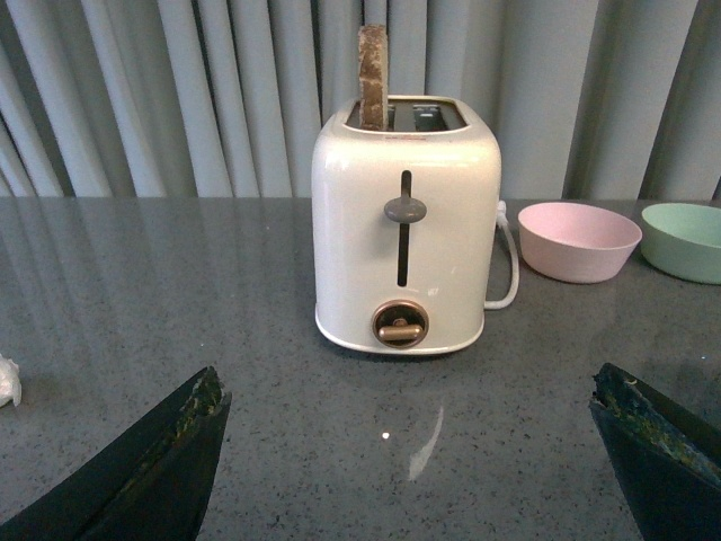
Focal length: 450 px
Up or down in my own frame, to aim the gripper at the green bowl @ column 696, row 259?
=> down
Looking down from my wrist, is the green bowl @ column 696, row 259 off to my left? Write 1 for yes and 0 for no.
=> 0
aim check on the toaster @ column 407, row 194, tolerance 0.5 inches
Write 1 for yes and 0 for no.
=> 0
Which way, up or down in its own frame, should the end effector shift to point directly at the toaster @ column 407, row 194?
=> down
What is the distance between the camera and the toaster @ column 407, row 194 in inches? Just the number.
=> 10.5
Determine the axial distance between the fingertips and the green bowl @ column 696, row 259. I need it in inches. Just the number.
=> 11.7
